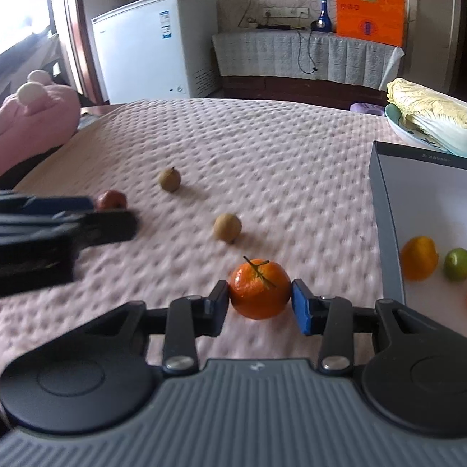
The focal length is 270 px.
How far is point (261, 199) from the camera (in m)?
0.267
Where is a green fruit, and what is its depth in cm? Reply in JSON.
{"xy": [458, 265], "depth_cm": 16.5}
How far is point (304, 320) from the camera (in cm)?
10.1
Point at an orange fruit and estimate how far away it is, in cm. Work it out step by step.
Location: (259, 284)
Endpoints: (254, 319), (264, 260)
Apparent span = sqrt((264 - 254)^2 + (319 - 260)^2) = 60 px
Physical span ≈ 3.1 cm
Depth = focal length * physical span / apparent span = 270 * 3.1 / 60 = 13.9 cm
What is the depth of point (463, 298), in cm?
16.3
